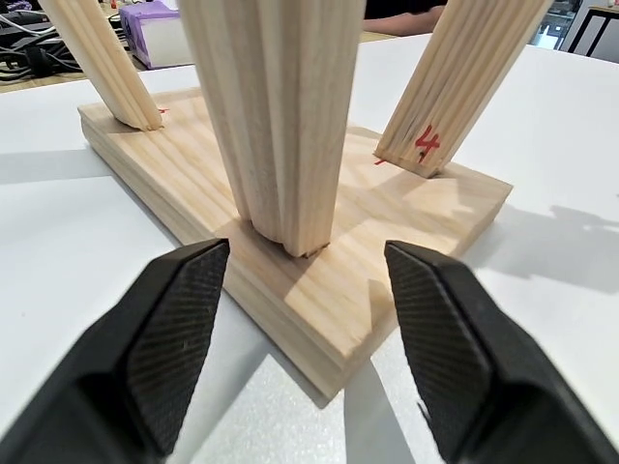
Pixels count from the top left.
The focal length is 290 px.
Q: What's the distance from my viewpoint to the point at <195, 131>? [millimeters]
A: 191 mm
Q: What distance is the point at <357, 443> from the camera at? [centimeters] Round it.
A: 9 cm
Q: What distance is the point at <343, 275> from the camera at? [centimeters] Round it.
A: 11 cm
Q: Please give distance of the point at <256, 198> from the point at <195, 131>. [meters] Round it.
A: 0.12 m
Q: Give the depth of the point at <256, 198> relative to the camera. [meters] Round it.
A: 0.10 m
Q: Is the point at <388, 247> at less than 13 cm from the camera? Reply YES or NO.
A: YES
